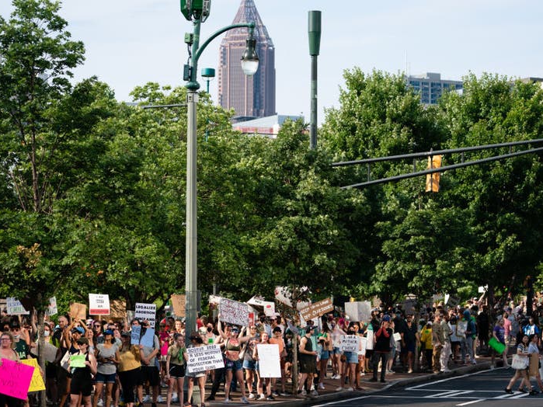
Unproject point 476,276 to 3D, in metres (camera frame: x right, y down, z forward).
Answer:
(8.63, 3.09, 45.55)

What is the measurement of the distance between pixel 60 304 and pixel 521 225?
65.7 feet

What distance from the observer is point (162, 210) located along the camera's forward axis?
30.6 m

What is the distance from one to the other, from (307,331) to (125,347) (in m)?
6.19

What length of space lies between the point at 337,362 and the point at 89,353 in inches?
457

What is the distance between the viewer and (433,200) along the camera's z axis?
1493 inches

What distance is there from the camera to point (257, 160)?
31.9 meters

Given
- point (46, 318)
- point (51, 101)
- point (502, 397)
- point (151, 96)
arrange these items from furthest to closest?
point (151, 96), point (46, 318), point (502, 397), point (51, 101)

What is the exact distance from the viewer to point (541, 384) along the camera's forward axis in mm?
27495

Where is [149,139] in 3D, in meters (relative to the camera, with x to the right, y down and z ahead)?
(-3.92, -2.06, 35.10)

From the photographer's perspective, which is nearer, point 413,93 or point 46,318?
point 46,318

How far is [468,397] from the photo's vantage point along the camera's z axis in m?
26.0

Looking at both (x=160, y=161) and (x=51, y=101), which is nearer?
(x=51, y=101)

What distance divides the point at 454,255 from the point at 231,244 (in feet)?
29.0

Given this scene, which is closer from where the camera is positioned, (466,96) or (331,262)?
(331,262)

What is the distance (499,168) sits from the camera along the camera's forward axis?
46.1m

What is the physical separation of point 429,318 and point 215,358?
623 inches

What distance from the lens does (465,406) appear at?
23883 millimetres

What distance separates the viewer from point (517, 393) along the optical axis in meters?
27.0

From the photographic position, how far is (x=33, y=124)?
852 inches

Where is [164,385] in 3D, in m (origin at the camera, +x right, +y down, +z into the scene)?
(-2.68, 4.55, 27.25)

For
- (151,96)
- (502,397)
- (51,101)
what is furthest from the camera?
(151,96)

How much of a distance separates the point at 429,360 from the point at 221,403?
1112 centimetres
